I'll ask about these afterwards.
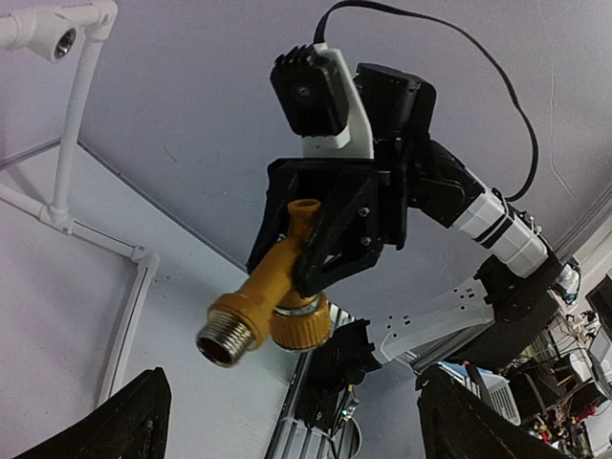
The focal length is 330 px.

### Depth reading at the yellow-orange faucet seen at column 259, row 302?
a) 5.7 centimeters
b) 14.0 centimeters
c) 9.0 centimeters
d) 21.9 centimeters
b

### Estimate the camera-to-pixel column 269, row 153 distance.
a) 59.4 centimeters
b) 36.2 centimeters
a

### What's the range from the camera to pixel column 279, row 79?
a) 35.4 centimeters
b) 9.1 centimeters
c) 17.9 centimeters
c

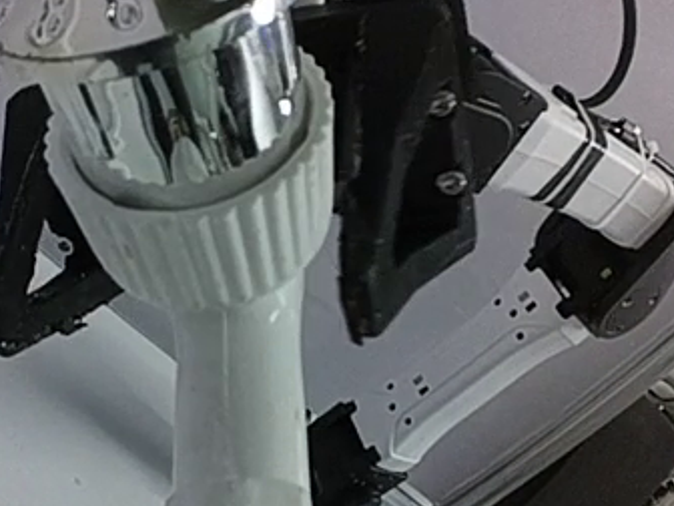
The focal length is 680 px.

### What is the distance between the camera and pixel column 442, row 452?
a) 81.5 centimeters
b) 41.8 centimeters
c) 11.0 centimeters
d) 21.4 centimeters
a

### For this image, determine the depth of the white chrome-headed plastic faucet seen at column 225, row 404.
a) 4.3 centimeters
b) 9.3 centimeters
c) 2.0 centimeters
b

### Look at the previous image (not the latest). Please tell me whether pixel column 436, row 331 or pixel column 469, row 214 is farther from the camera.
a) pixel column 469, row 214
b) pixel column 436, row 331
b

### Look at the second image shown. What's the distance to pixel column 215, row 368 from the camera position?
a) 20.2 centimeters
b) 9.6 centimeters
b

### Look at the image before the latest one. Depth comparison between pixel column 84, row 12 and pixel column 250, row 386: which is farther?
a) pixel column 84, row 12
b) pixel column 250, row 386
b

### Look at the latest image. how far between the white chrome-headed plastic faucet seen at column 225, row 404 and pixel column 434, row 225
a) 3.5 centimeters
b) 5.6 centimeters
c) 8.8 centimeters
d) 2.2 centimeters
c

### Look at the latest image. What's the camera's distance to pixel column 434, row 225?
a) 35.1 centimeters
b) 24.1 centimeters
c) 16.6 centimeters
c

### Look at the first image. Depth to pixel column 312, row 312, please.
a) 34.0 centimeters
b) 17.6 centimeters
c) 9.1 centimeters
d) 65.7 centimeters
b

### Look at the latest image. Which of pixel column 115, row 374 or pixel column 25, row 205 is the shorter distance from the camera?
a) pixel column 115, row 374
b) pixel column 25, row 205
b

